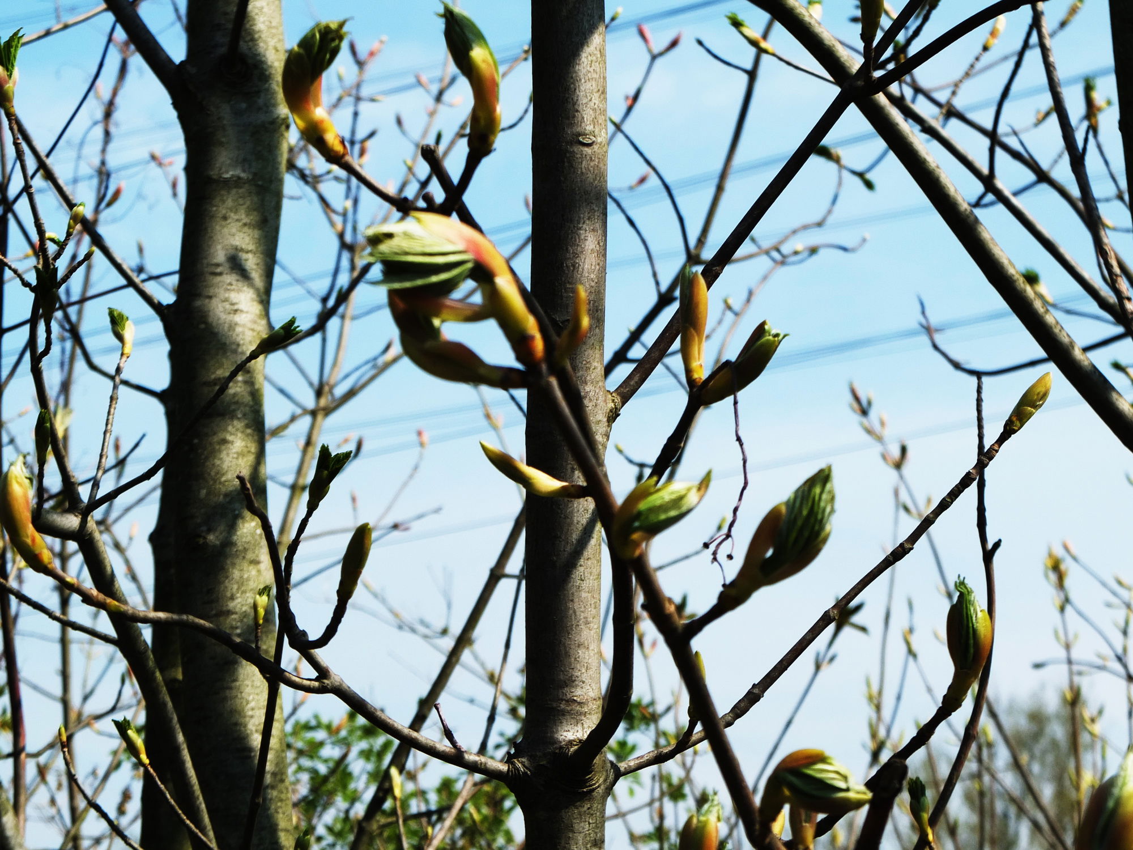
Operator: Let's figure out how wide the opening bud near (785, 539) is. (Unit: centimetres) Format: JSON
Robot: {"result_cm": 1.8}
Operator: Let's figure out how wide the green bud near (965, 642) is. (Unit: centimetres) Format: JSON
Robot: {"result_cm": 1.4}
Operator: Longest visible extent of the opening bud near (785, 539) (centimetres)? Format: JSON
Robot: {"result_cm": 4.7}
